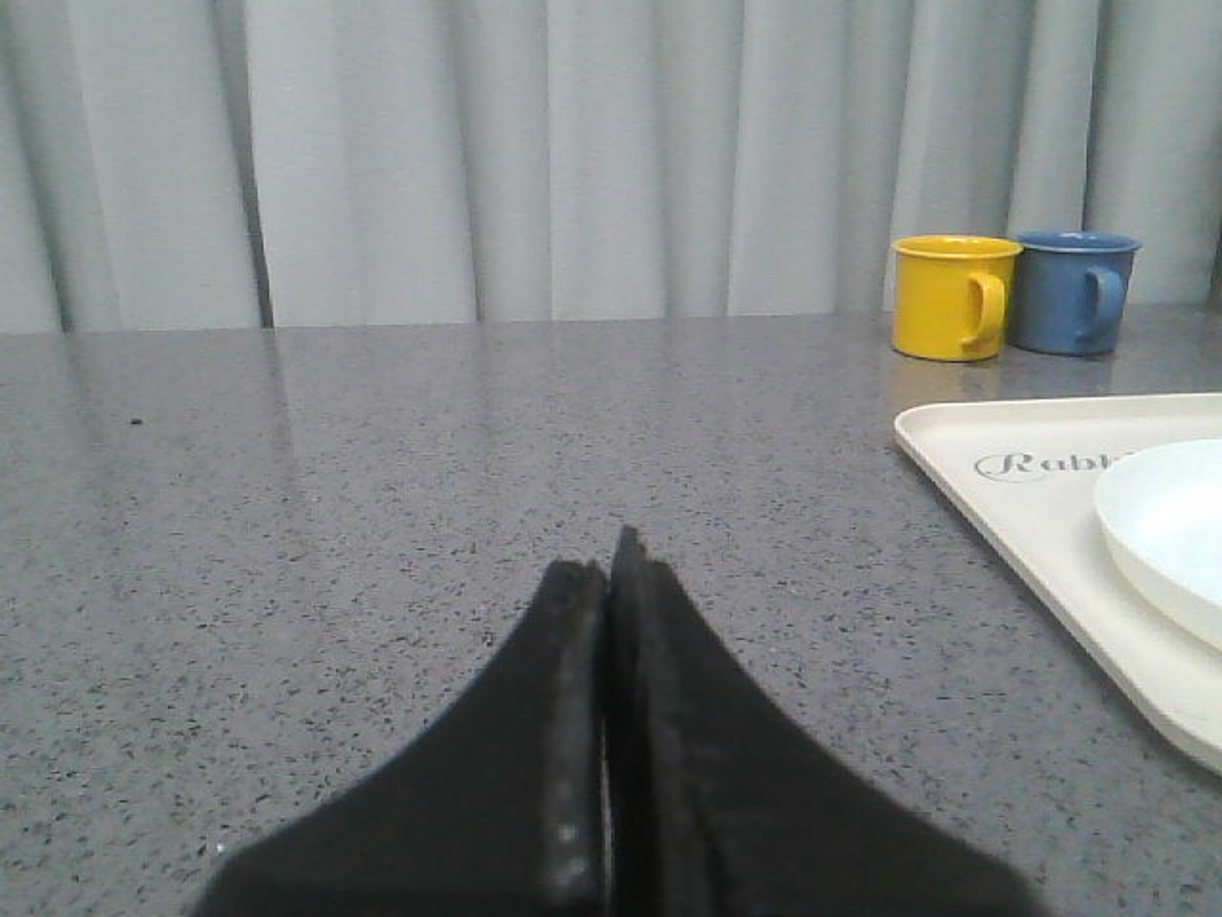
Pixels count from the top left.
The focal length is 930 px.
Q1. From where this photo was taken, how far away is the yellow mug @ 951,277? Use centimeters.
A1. About 56.1 cm

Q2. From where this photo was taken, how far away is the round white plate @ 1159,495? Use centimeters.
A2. About 35.7 cm

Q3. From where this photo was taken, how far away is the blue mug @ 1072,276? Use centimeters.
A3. About 56.9 cm

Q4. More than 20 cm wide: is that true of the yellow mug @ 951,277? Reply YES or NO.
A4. NO

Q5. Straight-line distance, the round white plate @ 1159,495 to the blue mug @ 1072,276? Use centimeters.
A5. About 25.1 cm

